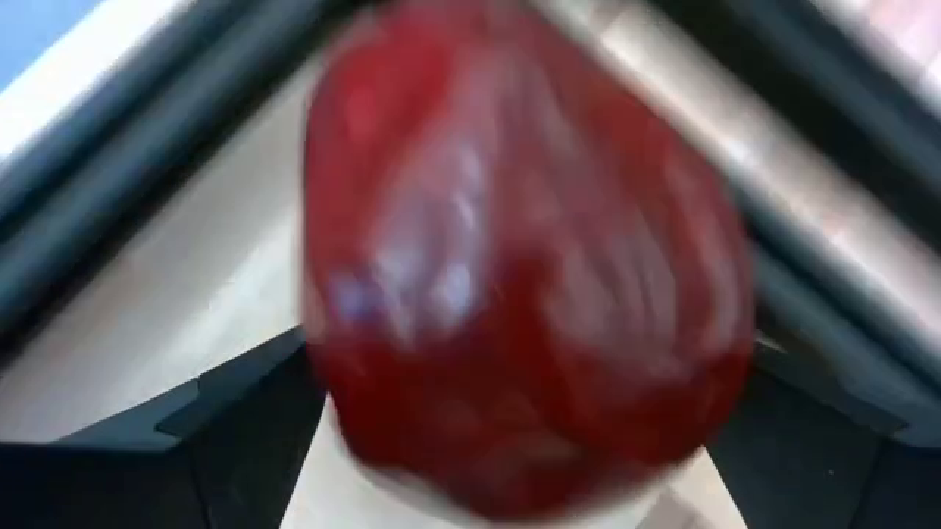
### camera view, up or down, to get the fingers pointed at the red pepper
up

